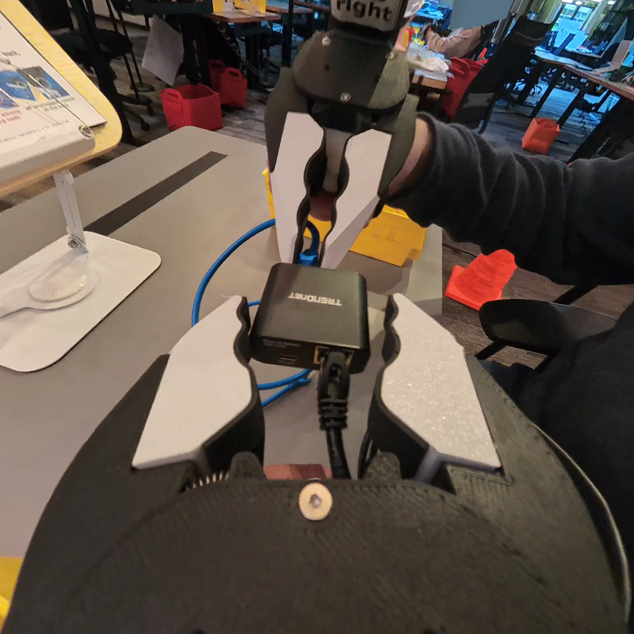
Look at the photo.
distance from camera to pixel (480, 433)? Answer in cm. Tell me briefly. It's 6.4 cm away.
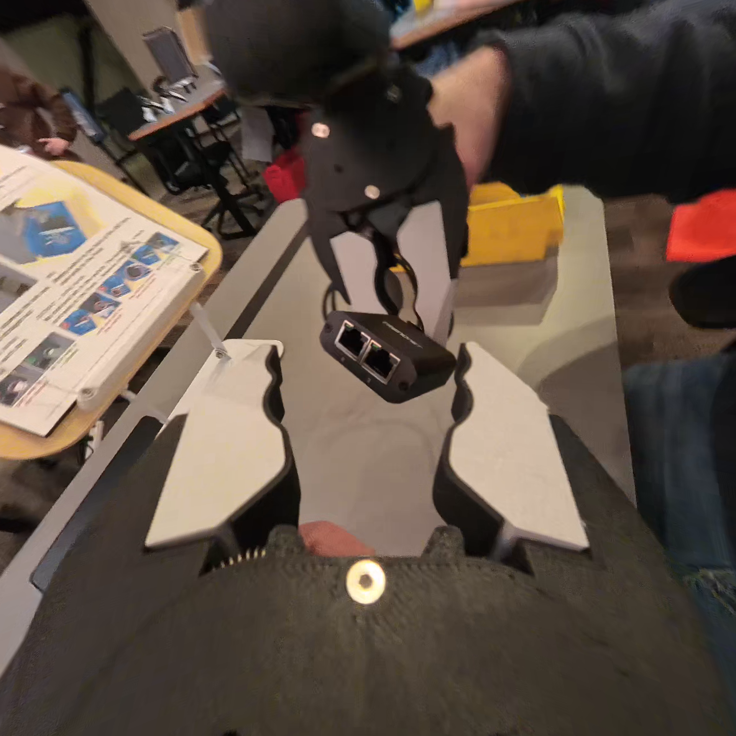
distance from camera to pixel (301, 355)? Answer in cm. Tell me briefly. It's 50.1 cm away.
